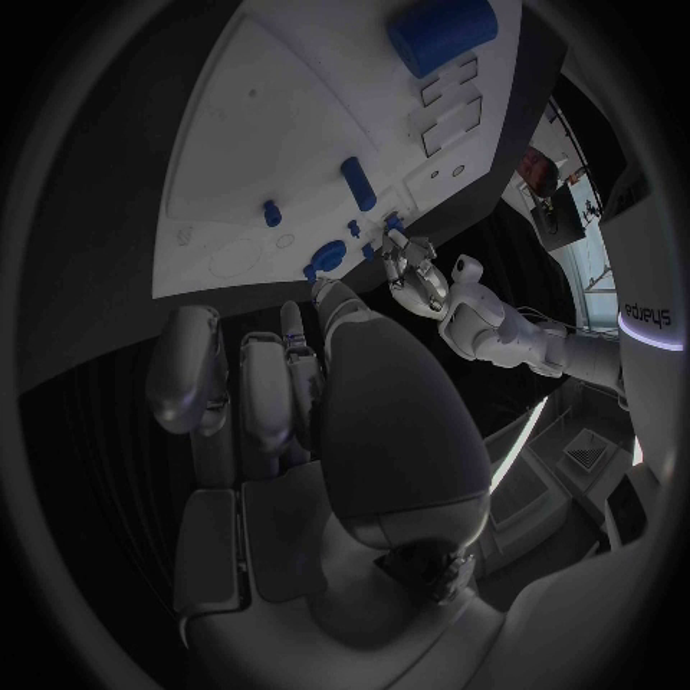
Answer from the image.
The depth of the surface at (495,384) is 95.3 cm.
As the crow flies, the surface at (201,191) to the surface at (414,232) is 44.0 cm.
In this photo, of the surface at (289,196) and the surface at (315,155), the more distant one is the surface at (289,196).
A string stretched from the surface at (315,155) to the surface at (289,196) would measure 3.7 cm.
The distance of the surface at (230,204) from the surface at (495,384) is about 136.1 cm.
